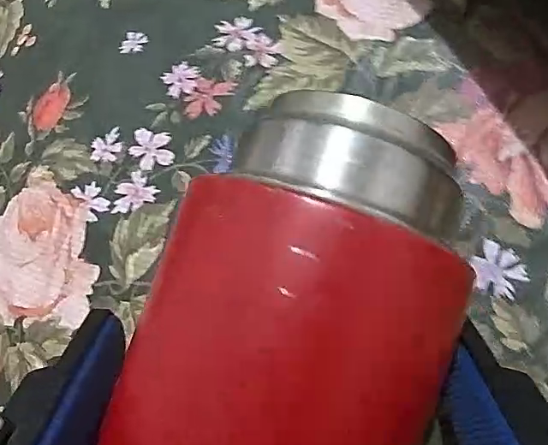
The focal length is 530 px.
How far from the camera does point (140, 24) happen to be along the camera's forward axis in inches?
7.02

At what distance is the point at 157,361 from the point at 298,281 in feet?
0.09

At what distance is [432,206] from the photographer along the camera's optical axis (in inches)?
3.65

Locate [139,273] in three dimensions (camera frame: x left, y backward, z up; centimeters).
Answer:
(4.0, -15.3, -1.5)

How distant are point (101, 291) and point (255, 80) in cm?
8.0

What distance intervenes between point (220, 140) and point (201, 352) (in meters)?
0.09

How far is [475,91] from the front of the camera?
0.441ft

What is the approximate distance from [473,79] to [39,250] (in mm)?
147

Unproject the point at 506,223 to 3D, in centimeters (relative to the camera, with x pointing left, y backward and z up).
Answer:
(-5.8, -12.4, -0.1)

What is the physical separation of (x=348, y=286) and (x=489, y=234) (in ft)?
0.20

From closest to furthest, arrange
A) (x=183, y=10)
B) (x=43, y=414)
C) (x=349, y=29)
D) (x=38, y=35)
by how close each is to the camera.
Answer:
(x=43, y=414) < (x=349, y=29) < (x=183, y=10) < (x=38, y=35)

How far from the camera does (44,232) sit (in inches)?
6.61

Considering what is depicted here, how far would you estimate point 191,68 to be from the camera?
16.6 cm

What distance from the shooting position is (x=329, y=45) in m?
0.15

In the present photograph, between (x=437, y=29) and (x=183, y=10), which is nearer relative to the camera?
(x=437, y=29)

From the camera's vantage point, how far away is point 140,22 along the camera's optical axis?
0.586 feet

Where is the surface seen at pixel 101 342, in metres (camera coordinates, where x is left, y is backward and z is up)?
(0.035, -0.102, -0.025)

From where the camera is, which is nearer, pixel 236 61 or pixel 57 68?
pixel 236 61

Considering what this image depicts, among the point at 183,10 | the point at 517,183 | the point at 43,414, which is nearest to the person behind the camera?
the point at 43,414

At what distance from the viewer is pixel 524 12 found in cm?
10.8

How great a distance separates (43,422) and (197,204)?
0.154 ft

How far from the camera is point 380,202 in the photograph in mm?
88

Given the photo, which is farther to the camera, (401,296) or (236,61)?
(236,61)
